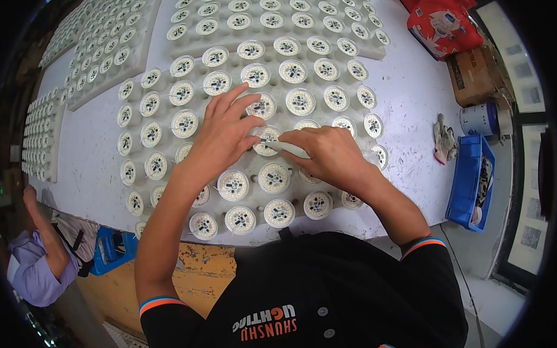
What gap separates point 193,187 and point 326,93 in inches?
11.25

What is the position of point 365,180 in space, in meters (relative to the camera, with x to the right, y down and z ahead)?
(0.113, 0.009, 0.222)

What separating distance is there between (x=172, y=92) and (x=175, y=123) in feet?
0.224

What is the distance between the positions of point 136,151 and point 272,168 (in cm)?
31.1

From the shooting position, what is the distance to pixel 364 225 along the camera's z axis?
0.427m

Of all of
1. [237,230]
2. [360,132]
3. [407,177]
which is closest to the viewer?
[237,230]

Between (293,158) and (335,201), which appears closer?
(293,158)

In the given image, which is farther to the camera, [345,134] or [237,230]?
[237,230]

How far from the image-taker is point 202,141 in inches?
9.25

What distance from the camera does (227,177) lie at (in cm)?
31.1

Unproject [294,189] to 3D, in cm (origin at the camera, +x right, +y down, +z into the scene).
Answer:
(3.1, 3.0, 36.2)

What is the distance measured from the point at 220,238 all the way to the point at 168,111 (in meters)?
0.303

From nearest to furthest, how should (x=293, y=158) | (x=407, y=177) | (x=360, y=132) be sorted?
(x=293, y=158) → (x=360, y=132) → (x=407, y=177)

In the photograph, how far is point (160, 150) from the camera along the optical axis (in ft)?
1.074

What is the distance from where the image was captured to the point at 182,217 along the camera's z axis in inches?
8.96

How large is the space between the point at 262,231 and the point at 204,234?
0.136 meters

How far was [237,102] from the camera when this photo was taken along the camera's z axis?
0.250 meters

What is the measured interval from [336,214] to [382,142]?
22.1 cm

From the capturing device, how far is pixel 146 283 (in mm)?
180

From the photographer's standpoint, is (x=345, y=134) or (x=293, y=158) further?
(x=293, y=158)

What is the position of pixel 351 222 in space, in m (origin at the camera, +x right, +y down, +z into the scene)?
(0.181, 0.120, 0.421)

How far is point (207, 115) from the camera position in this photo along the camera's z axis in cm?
25.2

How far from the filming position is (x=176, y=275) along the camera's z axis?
114.0 centimetres
